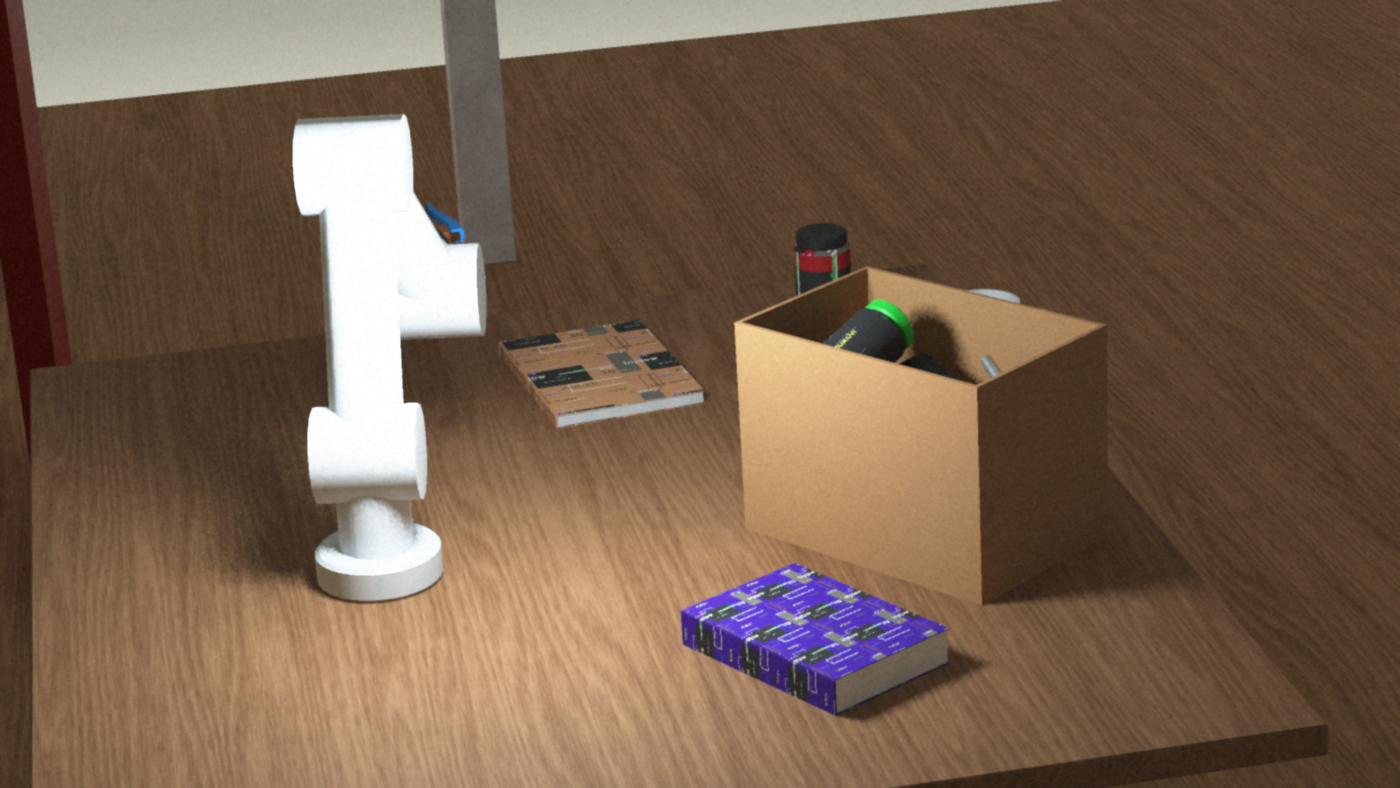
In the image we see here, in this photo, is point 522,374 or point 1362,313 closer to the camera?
point 522,374

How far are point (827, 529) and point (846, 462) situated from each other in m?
0.083

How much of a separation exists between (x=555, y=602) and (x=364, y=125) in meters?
0.490

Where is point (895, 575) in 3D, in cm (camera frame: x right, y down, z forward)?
(18.8, 17.4, 301.0)

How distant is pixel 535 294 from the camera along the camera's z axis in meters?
6.054

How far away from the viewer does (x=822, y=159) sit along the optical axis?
676.7 cm

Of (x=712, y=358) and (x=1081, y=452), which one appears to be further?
(x=712, y=358)

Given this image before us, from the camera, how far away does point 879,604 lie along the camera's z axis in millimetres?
2875

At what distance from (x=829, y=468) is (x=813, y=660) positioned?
0.301 meters

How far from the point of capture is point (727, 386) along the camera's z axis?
3.503 meters

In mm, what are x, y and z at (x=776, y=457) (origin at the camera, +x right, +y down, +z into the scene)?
(75, 62, 3074)

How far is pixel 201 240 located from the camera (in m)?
6.477

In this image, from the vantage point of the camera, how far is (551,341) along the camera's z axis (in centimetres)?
362.4

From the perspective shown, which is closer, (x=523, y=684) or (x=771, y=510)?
(x=523, y=684)

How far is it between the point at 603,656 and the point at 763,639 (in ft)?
0.528

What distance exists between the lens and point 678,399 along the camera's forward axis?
11.319ft

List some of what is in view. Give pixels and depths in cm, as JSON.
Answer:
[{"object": "book", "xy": [815, 638], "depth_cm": 281.7}]

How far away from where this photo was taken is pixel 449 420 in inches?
135.94
